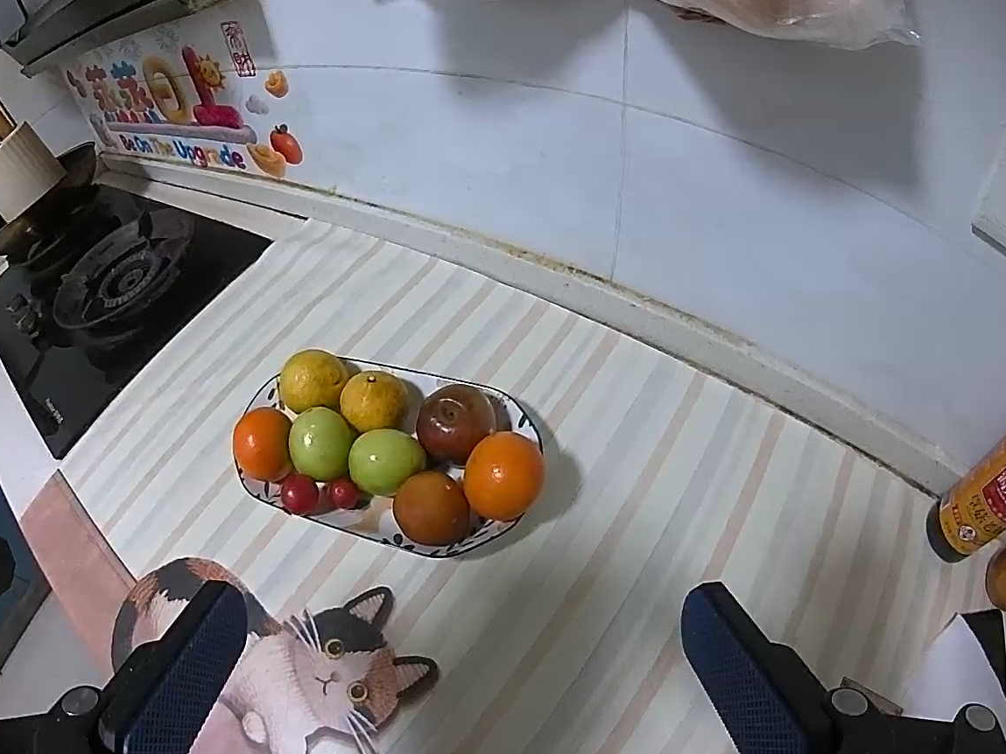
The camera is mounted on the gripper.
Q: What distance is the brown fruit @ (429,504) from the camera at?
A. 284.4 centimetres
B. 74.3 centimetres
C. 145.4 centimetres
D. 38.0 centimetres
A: D. 38.0 centimetres
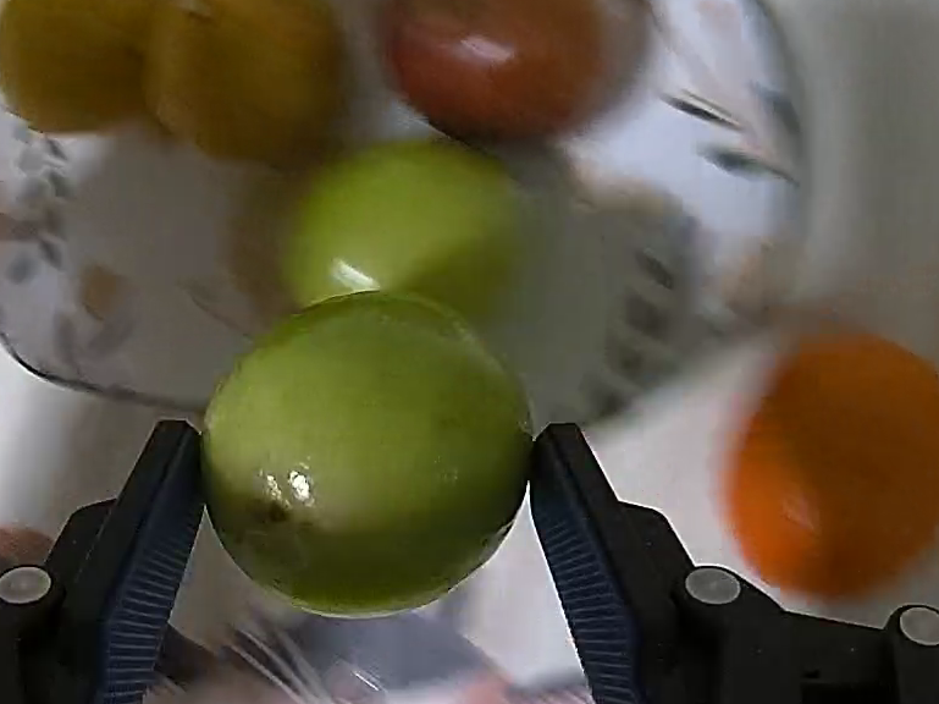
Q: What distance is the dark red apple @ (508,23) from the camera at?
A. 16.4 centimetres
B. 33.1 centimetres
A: A. 16.4 centimetres
